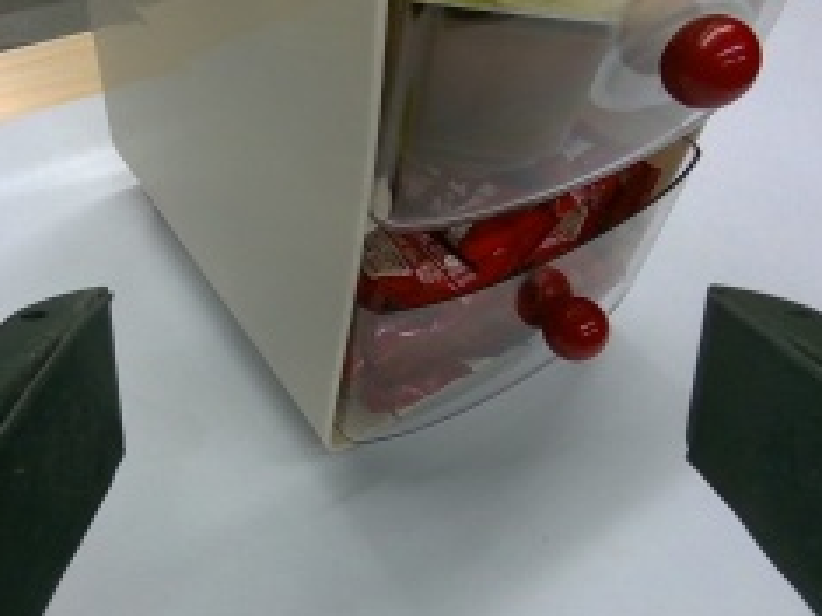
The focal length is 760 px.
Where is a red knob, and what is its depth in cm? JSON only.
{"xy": [715, 50], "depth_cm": 13.8}
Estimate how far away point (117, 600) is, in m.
0.20
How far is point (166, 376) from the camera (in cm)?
25.0
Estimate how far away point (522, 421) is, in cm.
24.9
